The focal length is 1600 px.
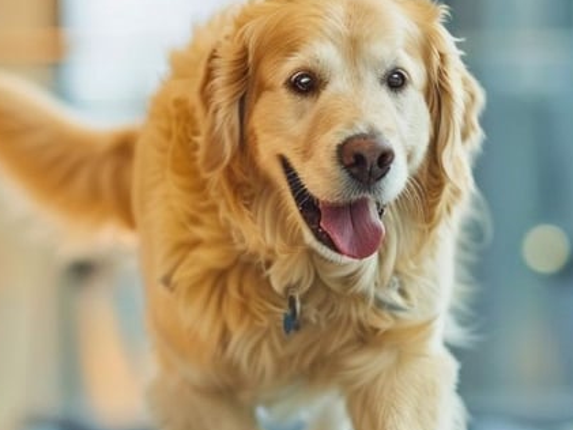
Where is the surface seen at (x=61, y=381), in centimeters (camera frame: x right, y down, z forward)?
(-83, 62, 597)

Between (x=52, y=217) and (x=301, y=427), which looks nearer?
(x=52, y=217)

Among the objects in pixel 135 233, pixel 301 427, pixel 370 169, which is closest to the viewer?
pixel 370 169

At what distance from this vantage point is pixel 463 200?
261 cm

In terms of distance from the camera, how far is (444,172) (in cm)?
257

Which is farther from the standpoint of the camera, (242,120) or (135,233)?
(135,233)

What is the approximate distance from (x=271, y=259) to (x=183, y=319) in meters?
0.20

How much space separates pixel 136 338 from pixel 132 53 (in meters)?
1.10

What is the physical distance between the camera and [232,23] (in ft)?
8.65

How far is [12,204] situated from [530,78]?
9.28 feet

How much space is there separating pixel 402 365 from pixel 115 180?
39.2 inches

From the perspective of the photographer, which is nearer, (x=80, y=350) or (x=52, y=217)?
(x=52, y=217)

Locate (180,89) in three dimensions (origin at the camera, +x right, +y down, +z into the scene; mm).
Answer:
(-182, -216, 2762)

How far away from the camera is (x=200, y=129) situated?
8.51 feet

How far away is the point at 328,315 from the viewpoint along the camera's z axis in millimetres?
2558

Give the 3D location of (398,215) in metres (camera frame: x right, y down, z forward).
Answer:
(0.18, 0.00, 2.56)

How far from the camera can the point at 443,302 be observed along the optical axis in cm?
263

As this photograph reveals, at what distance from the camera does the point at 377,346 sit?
8.38 ft

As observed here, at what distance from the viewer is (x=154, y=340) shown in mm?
2891

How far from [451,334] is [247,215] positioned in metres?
0.54

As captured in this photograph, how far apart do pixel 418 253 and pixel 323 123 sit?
1.11 ft

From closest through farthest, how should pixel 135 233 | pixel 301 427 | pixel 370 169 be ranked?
pixel 370 169 → pixel 135 233 → pixel 301 427

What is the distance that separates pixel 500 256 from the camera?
6.25 meters
